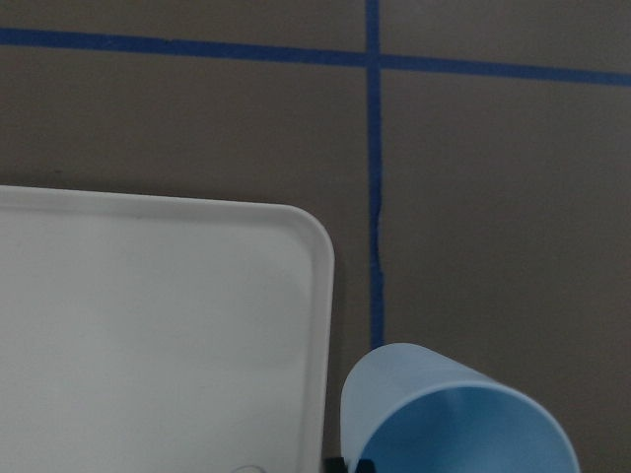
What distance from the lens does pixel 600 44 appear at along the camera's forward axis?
359 millimetres

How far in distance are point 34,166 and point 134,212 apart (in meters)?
0.061

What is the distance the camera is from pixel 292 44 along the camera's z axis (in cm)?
30.1

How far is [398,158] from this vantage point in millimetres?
316

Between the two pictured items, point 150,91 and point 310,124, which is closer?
point 150,91

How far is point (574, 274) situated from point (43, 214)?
1.187 ft

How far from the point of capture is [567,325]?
1.122 feet

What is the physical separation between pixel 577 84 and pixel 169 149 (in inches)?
12.07

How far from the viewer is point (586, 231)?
0.349 meters

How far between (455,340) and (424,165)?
0.409 feet

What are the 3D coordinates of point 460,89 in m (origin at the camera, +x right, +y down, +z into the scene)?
(0.104, -0.108, 0.329)

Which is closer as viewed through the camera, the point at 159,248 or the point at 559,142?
the point at 159,248

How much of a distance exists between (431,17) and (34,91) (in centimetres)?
26.3

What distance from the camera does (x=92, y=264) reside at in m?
0.266

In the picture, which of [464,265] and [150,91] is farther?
[464,265]

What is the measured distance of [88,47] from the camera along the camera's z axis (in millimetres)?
272

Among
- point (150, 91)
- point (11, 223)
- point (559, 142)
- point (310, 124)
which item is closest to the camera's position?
point (11, 223)

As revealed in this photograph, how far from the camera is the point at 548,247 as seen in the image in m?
0.341

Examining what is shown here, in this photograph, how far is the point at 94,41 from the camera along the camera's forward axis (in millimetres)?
273

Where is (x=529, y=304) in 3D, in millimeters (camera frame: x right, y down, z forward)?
(156, 48, 335)

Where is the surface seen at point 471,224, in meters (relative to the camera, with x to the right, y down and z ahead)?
(0.111, -0.011, 0.327)

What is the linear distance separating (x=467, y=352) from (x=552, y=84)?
212mm

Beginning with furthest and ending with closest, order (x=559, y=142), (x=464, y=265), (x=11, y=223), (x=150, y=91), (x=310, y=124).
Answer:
(x=559, y=142) → (x=464, y=265) → (x=310, y=124) → (x=150, y=91) → (x=11, y=223)
